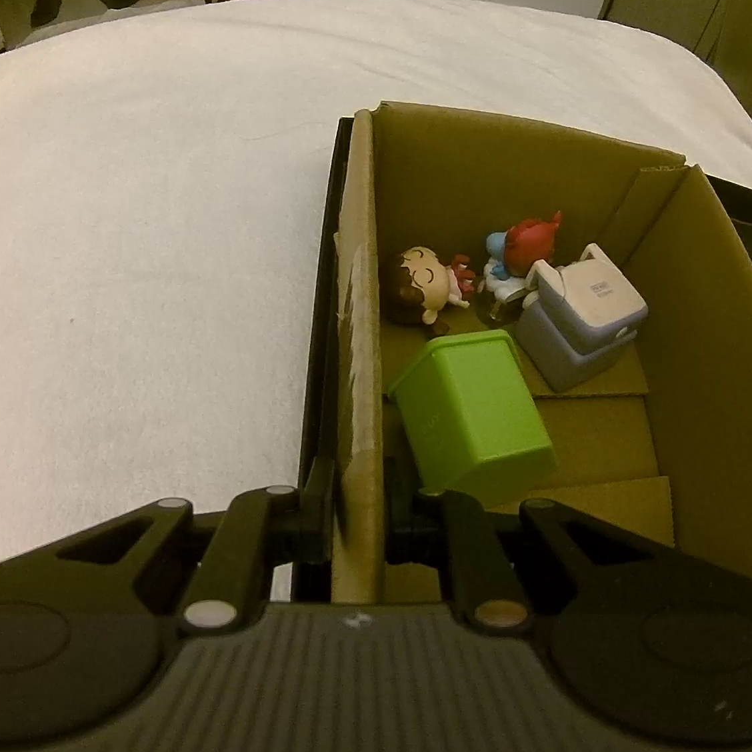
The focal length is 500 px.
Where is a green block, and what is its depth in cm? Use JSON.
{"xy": [465, 403], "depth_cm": 16.5}
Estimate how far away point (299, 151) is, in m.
0.30
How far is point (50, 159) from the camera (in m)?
0.30
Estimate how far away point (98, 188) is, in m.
0.29
